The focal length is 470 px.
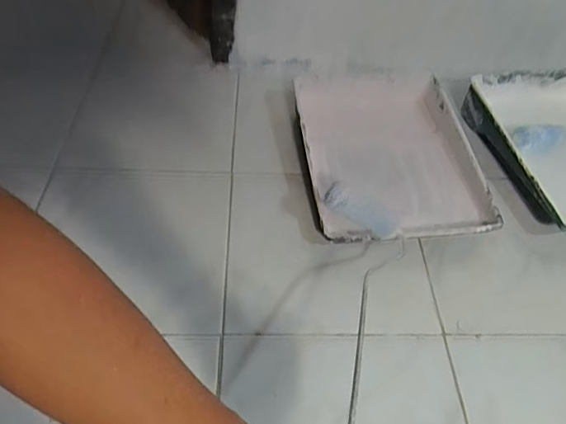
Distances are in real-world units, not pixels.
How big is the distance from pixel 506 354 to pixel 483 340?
3.2cm

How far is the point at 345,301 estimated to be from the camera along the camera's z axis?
0.67m

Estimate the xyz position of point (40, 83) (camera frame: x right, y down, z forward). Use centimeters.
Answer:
(-54.5, -28.8, 104.7)

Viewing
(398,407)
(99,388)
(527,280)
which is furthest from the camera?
(527,280)

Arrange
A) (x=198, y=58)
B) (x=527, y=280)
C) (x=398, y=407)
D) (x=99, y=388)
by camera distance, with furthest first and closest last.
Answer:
(x=198, y=58) > (x=527, y=280) > (x=398, y=407) > (x=99, y=388)

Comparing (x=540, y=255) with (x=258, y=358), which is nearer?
(x=258, y=358)

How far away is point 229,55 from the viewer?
106.0cm

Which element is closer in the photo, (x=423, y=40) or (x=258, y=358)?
(x=258, y=358)

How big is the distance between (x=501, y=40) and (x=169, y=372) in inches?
43.01

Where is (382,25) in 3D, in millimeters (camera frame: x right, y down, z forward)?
(213, -400, 998)

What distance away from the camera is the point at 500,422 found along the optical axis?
1.886 ft

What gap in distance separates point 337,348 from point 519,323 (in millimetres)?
297

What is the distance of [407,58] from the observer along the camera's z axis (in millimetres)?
1079

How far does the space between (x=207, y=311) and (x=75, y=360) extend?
0.40 meters

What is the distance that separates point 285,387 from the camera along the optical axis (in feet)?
1.88

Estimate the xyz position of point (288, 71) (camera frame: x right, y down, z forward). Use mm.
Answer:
(13, -338, 1121)

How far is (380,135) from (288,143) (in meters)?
0.18

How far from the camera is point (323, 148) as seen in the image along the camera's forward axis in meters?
0.89

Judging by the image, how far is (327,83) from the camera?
938 mm

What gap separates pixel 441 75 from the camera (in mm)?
1125

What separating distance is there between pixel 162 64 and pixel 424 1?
1.861 feet

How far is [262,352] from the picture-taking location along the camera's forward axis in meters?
0.62

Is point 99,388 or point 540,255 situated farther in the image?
point 540,255
